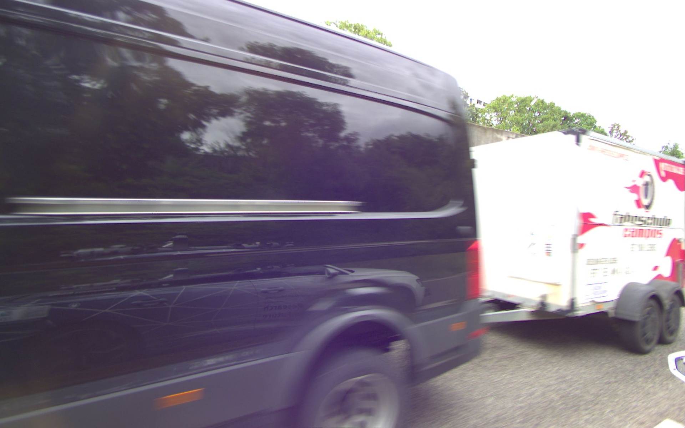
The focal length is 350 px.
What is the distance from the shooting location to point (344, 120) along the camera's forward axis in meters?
2.03

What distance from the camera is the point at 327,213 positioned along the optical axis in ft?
6.40

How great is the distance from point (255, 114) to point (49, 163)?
832mm

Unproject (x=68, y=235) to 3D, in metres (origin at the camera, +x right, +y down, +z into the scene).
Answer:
(-1.05, 0.07, 1.33)

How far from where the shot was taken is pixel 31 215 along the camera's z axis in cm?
132

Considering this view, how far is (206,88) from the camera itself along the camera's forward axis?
166 cm

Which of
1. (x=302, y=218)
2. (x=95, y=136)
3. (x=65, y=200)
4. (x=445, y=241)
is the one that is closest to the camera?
(x=65, y=200)

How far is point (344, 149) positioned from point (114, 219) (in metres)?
1.19

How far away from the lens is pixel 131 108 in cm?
147

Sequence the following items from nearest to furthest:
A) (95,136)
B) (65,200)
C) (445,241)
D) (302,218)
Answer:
(65,200), (95,136), (302,218), (445,241)

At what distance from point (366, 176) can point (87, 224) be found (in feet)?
4.44

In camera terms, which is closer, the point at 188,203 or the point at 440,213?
the point at 188,203

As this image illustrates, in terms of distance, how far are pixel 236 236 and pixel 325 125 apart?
752mm

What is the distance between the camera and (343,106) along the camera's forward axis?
2.06 metres

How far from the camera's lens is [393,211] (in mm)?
2183

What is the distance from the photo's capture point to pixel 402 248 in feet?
7.35

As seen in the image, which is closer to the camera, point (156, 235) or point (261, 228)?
point (156, 235)

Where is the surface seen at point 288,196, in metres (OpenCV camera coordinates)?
(-0.30, -0.10, 1.84)

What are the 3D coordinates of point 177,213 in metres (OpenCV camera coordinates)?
(-0.74, -0.01, 1.55)

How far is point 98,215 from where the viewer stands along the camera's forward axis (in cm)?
143

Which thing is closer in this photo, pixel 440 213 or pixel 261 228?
pixel 261 228

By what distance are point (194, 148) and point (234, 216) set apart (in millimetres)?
349

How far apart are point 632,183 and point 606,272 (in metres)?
1.18
